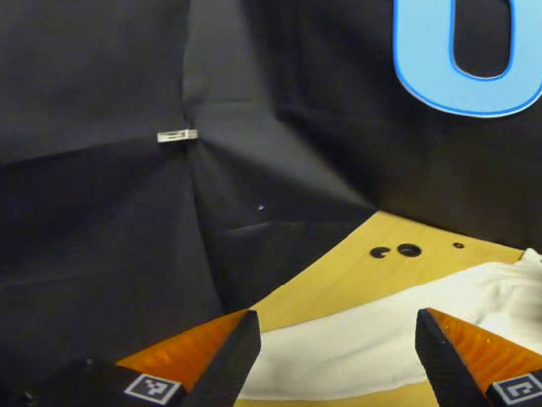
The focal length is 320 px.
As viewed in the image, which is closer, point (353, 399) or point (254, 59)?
point (353, 399)

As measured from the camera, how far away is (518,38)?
12.89 inches

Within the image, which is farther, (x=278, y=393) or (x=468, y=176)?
(x=468, y=176)

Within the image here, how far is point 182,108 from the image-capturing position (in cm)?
70.1

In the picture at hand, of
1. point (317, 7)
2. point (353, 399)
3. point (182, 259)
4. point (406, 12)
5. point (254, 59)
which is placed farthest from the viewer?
point (182, 259)

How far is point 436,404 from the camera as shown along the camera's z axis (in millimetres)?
287

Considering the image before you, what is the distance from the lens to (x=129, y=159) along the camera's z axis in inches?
26.28

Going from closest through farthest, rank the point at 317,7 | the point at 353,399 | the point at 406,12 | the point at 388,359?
1. the point at 353,399
2. the point at 388,359
3. the point at 406,12
4. the point at 317,7

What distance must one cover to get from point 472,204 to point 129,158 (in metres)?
0.780

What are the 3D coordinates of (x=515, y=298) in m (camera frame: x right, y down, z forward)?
(0.414, 0.209, 0.409)

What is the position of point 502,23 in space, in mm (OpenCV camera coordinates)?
(369, -341, 335)

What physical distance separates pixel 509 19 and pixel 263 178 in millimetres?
696

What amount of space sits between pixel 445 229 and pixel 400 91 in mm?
411

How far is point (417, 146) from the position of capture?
0.597 metres

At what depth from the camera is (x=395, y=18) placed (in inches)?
17.88

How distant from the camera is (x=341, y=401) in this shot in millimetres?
319

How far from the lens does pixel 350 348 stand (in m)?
0.402

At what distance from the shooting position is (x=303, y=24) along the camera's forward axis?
589 millimetres

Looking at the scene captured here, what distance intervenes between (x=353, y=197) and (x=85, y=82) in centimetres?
73.3

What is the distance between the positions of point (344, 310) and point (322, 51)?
0.587 m

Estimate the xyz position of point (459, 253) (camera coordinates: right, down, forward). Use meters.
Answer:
(0.408, 0.136, 0.599)

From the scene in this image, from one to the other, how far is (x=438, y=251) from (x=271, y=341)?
1.415ft

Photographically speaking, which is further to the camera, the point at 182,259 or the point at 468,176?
the point at 182,259
